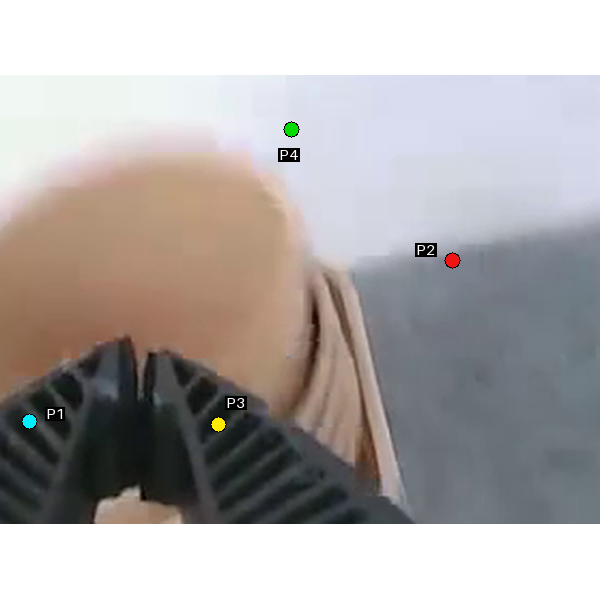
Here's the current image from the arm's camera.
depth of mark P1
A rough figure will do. 0.11 m.
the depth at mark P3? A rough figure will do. 0.12 m.
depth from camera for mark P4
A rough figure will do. 0.39 m.
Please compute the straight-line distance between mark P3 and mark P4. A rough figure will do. 0.28 m.
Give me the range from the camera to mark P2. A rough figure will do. 0.40 m.
